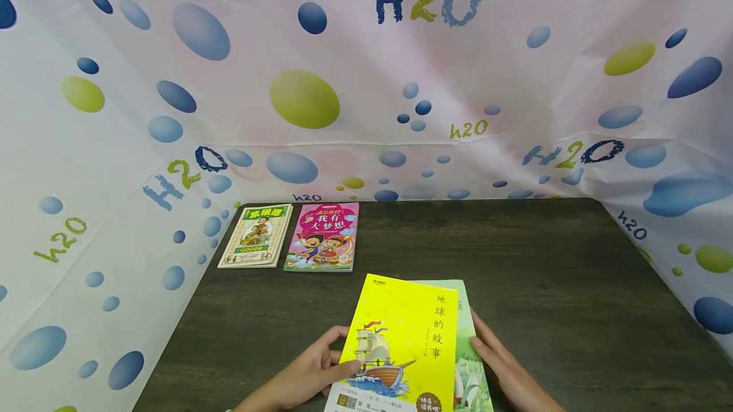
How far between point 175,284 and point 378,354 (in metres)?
0.496

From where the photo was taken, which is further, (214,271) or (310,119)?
(214,271)

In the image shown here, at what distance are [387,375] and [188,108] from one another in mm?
613

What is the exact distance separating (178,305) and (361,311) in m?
0.435

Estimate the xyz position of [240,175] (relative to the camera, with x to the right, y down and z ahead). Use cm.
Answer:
(-32.6, -8.6, 69.2)

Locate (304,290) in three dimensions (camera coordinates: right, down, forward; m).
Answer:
(-0.139, 0.207, 0.592)

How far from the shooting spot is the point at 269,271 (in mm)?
629

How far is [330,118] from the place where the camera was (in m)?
0.503

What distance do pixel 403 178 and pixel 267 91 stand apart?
0.361m

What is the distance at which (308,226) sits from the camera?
2.314 feet

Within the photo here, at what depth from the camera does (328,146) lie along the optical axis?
572mm

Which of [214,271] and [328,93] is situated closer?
[328,93]

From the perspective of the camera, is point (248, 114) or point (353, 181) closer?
point (248, 114)

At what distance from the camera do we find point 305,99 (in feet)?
1.555

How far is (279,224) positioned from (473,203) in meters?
0.528

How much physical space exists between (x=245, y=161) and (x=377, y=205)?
0.360 metres

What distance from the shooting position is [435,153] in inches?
22.59

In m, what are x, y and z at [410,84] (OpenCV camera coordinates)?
(0.071, -0.219, 0.441)

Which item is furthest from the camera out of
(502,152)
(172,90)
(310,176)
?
(310,176)

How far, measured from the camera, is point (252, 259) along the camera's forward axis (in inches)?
25.37

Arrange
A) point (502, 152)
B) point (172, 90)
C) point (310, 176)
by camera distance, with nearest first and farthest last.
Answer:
point (172, 90)
point (502, 152)
point (310, 176)

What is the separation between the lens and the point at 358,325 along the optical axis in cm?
44.4

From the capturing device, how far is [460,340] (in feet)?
1.379
